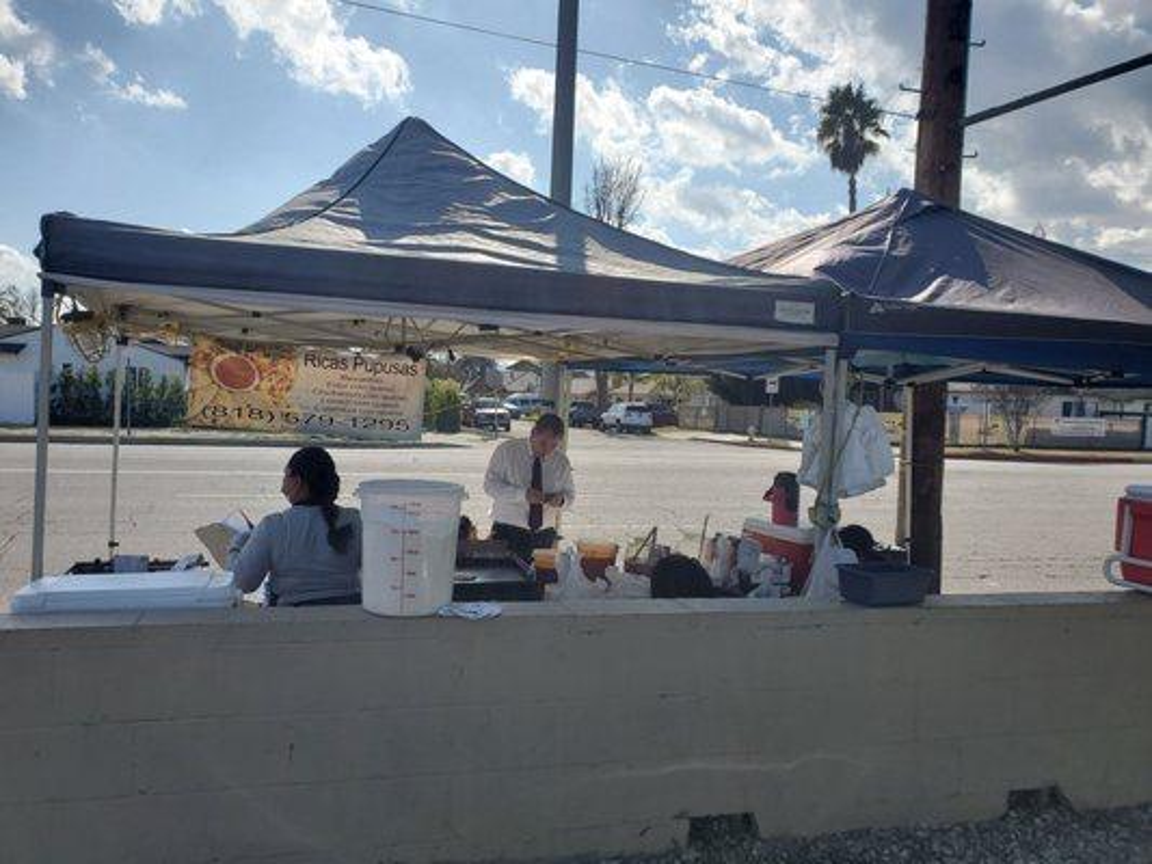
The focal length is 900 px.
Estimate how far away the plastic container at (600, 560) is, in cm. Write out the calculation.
Edge pixels: (576, 550), (618, 550)
Real size ≈ 23.4 cm
Size in the image = 618 − 576 = 42 px
Depth = focal length × real size / size in the image = 900 × 23.4 / 42 = 501.4 cm
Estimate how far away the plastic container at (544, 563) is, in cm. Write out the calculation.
Edge pixels: (544, 547), (545, 583)
Real size ≈ 19.0 cm
Size in the image = √((545 − 544)² + (583 − 547)²) = 36 px
Depth = focal length × real size / size in the image = 900 × 19.0 / 36 = 475.0 cm
